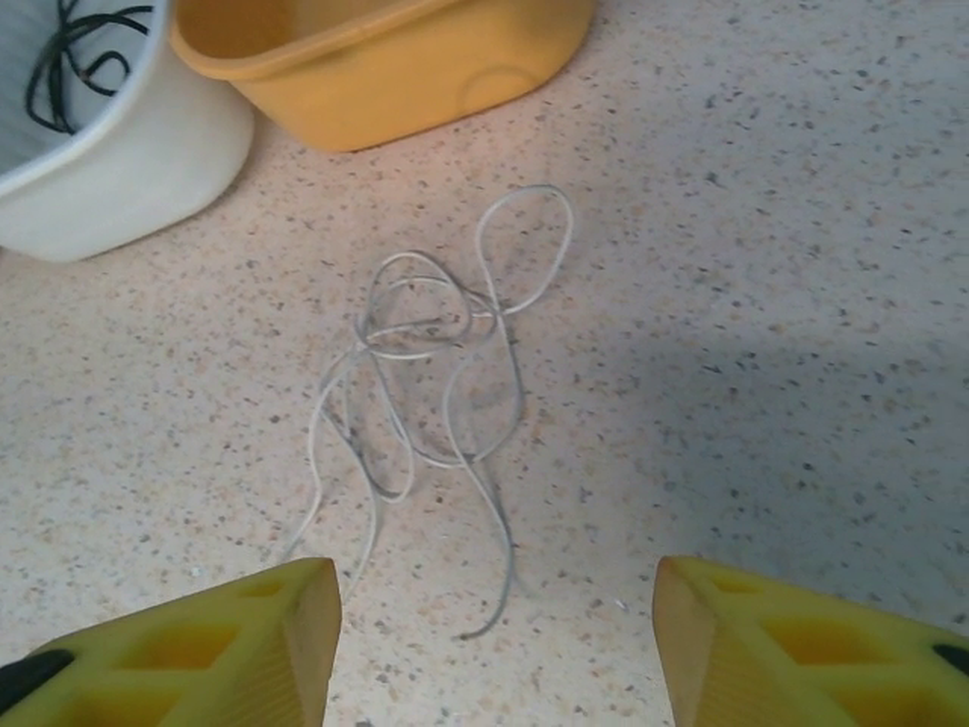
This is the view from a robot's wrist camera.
> Is a leftward sweep from the image centre the one that risks meeting the white bowl near column 159, row 147? Return JSON.
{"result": "yes"}
> If a curtain were drawn across the photo starting from the left edge, would the white bowl near column 159, row 147 be hidden before the centre is? Return JSON.
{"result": "yes"}
